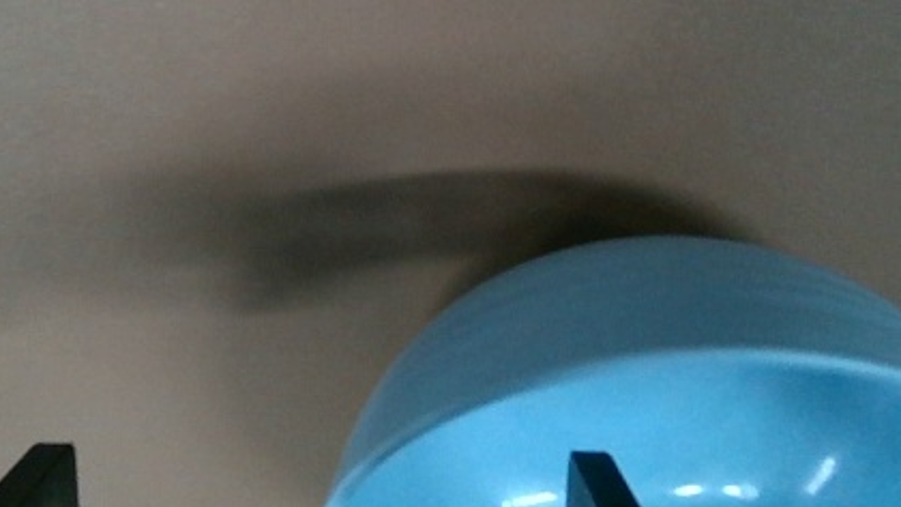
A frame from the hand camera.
### What move in the gripper's own frame would carry the fingertips to the blue bowl at (x=794, y=435)? Roughly is fine.
11 cm to the right; 0 cm up; 3 cm forward

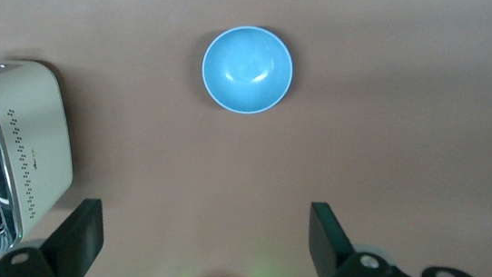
### What move in the gripper's own frame would carry the fingertips to the blue bowl at (x=247, y=65)? Roughly is fine.
4 cm to the right; 6 cm up; 41 cm forward

